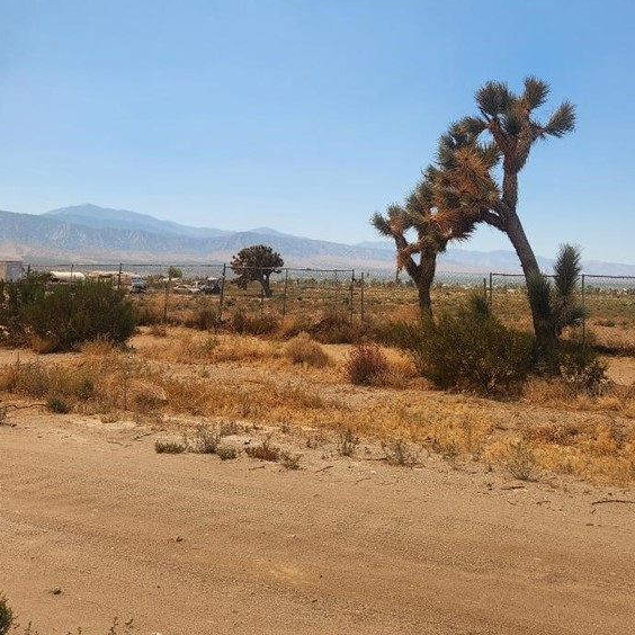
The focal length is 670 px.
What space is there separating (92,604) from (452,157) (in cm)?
2091

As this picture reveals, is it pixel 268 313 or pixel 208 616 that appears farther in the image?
pixel 268 313

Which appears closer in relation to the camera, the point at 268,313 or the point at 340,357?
the point at 340,357

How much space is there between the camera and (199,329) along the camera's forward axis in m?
27.4

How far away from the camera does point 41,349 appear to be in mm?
20059

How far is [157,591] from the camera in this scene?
5179 millimetres

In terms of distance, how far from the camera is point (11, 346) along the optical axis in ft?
70.4

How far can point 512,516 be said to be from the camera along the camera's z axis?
21.5 ft

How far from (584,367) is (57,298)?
1510 cm

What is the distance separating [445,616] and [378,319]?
24457 millimetres

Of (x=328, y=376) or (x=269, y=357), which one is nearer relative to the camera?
(x=328, y=376)

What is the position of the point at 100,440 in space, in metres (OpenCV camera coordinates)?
(-2.95, 1.67, 9.49)

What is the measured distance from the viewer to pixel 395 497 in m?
7.15

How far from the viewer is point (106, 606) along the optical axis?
498cm

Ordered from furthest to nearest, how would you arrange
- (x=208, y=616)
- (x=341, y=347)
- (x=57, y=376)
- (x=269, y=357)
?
(x=341, y=347) > (x=269, y=357) > (x=57, y=376) > (x=208, y=616)

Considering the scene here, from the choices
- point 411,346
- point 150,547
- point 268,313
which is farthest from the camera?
point 268,313

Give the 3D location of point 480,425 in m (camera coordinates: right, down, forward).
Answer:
(2.65, 1.73, 10.91)

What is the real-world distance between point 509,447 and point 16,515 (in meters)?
6.05

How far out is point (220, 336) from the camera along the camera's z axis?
82.3 ft

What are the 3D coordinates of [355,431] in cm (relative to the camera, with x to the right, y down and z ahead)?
(58, 172, 1031)

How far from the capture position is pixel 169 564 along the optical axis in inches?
222

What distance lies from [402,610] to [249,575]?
1264 millimetres

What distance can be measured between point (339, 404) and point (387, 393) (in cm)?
216
